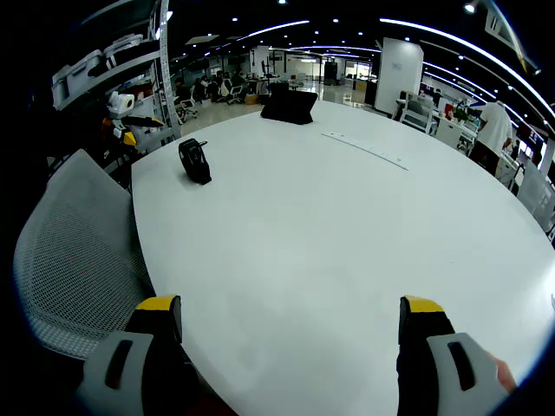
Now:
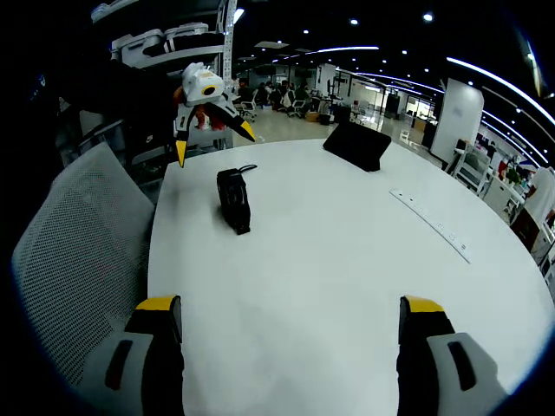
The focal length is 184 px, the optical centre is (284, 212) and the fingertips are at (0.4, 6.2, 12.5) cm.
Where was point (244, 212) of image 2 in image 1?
[204, 169]
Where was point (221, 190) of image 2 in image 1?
[184, 156]
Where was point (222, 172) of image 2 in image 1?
[182, 143]
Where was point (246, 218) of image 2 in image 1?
[207, 171]
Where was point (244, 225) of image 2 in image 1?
[206, 177]
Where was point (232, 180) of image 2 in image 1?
[191, 144]
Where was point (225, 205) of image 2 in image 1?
[189, 167]
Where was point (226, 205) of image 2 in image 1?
[190, 166]
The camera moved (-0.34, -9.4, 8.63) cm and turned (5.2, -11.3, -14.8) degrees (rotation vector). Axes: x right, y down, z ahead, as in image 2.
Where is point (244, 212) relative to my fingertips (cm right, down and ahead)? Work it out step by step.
Match in image 1: (204, 169)
Lens distortion: too large to triangulate
Depth: about 30.7 cm
Right of the camera = (x - centre x) * depth / focal length = (244 - 284) * 30.7 / 184 = -6.7 cm
Down from the camera = (y - centre y) * depth / focal length = (212 - 212) * 30.7 / 184 = 0.0 cm
Offset = (right, down, depth) - fingertips = (-6.7, 0.0, 30.7) - (0.4, 6.2, 12.5) = (-7.1, -6.2, 18.2) cm
If I closed now, would that point be between the fingertips? no
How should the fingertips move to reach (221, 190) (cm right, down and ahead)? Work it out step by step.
Match in image 1: (184, 156)
Lens distortion: too large to triangulate
Depth: about 30.5 cm
Right of the camera: about -10.9 cm
Down from the camera: about -3.9 cm
Offset = (right, down, depth) - fingertips = (-10.9, -3.9, 30.5) - (0.4, 6.2, 12.5) = (-11.3, -10.1, 18.0) cm
If I closed now, would that point be between the fingertips? no
